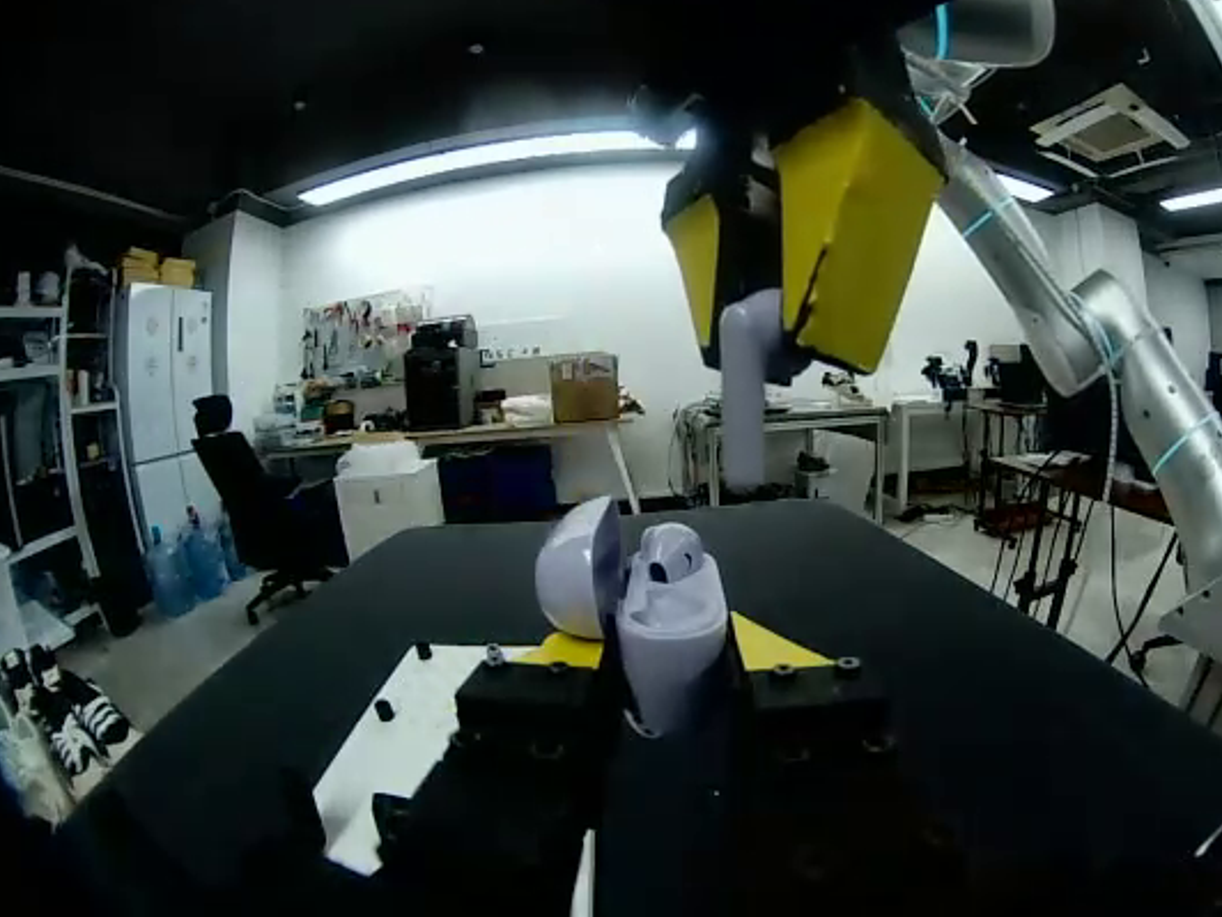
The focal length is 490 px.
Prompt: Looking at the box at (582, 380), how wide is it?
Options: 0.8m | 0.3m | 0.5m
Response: 0.3m

